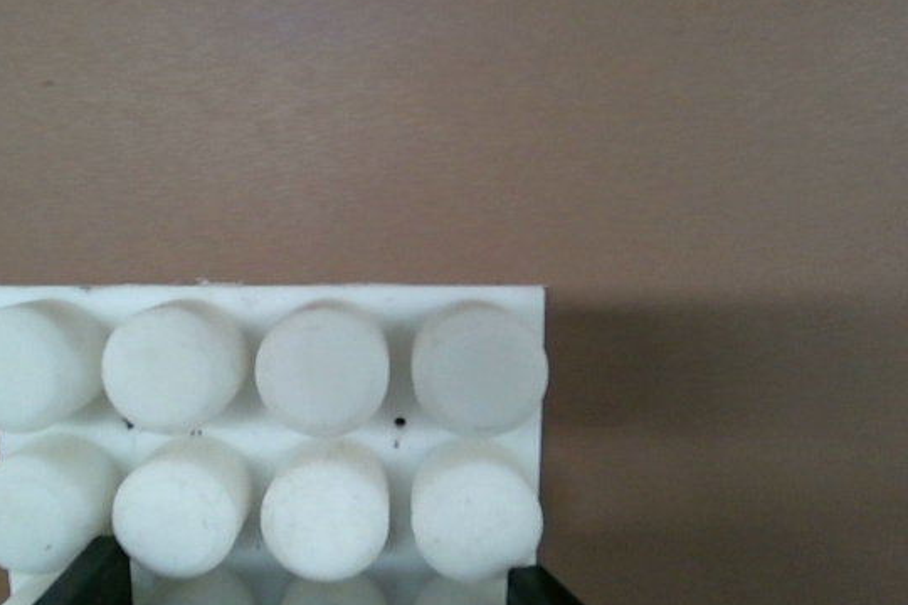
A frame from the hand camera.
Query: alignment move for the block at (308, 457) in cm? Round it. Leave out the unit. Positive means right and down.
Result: [0, -4]
